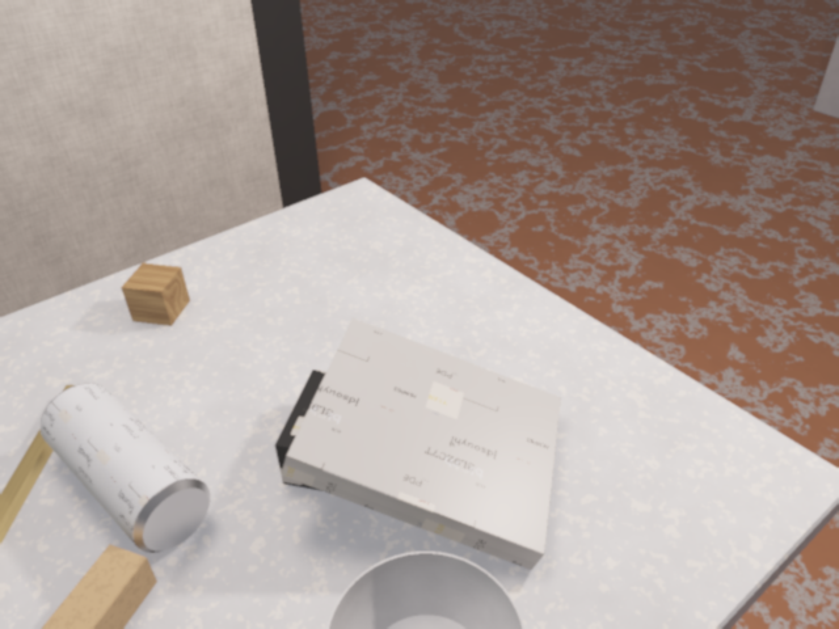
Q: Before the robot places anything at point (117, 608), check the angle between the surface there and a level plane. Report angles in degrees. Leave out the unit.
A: 89
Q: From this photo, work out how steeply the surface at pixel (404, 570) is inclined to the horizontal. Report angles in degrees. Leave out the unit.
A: 74
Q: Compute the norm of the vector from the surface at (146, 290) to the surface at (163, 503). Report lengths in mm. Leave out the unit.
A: 241
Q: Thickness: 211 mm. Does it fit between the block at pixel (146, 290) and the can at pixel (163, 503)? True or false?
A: false
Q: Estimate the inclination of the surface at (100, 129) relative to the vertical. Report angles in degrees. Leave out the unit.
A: 0
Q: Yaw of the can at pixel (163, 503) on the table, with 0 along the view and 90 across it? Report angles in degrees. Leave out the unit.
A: 46
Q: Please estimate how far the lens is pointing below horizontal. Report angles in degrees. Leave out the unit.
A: 39
